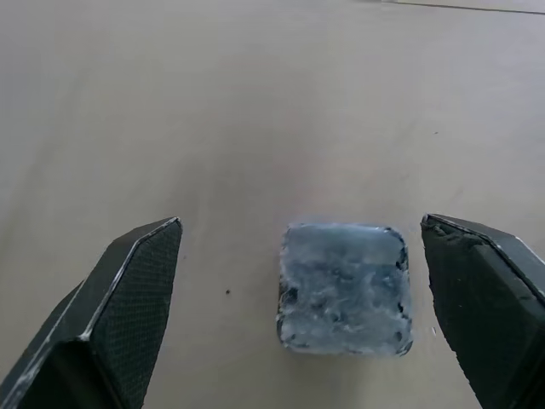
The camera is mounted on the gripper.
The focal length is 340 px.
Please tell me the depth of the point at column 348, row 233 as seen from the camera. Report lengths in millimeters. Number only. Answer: 110
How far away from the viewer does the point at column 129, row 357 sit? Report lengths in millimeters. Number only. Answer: 64
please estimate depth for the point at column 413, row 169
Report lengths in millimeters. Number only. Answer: 145
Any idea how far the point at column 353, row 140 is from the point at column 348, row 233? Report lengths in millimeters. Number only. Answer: 58
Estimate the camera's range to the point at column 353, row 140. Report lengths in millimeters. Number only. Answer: 152
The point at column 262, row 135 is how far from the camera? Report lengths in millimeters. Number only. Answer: 153
